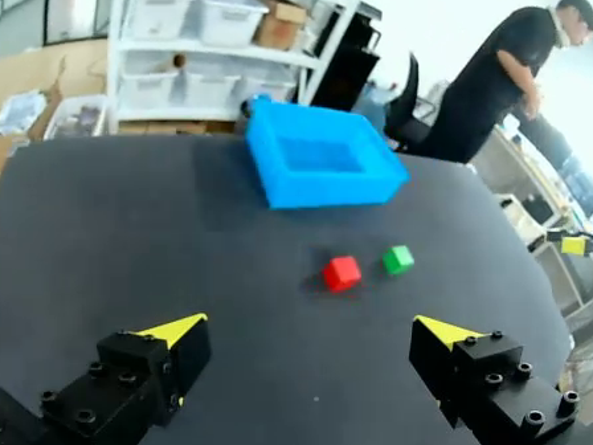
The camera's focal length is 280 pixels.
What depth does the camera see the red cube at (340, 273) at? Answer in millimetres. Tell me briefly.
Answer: Somewhere near 317 mm.
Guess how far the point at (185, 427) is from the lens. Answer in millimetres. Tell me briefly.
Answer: Close to 186 mm.
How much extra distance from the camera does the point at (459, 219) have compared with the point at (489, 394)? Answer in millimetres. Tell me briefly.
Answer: Just about 511 mm.
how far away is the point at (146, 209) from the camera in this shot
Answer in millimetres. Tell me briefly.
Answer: About 307 mm from the camera.
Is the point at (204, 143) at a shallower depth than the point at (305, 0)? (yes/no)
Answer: yes
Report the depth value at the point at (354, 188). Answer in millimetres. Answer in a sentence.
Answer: It's roughly 404 mm from the lens.
